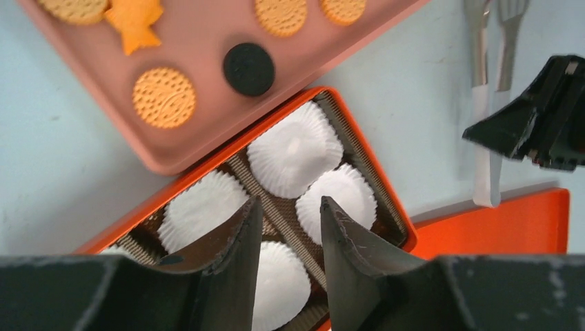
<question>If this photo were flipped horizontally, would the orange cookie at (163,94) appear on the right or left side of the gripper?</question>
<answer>right</answer>
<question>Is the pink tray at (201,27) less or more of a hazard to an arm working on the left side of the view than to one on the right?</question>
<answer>more</answer>
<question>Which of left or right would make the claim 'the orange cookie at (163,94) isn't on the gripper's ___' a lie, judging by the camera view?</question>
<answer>left</answer>
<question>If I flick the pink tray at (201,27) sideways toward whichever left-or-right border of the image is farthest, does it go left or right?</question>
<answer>right</answer>
